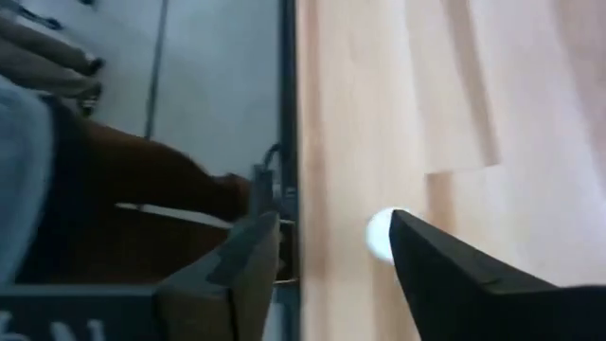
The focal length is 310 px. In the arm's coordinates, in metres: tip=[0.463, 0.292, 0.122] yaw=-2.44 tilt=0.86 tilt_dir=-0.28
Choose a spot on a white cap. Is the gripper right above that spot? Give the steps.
White cap: at (377, 235)
Going straight down, the gripper lands at: (418, 245)
Offset right in the image ≈ -0.004 m
Offset up in the image ≈ 0.001 m
Image right, in the arm's axes = (cos(yaw), sin(yaw)) = (cos(-2.44), sin(-2.44)) = (-0.764, -0.645)
Image up, in the arm's axes = (-sin(yaw), cos(yaw)) = (0.645, -0.764)
Move = offset right · image right + offset up · image up = -0.004 · (-0.764, -0.645) + 0.001 · (0.645, -0.764) = (0.004, 0.002) m
Goal = tip + move = (0.463, 0.292) + (0.004, 0.002) = (0.467, 0.294) m
Distance to move = √(0.004² + 0.002²) = 0.004 m
Lined up (within 0.02 m)? 0.004 < 0.02, so yes
